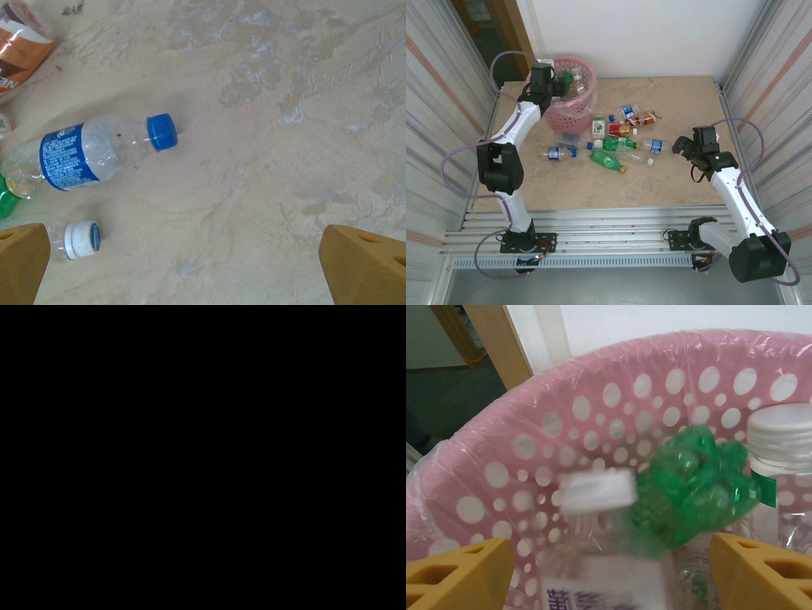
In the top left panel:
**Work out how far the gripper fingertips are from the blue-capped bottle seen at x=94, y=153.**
14.9 cm

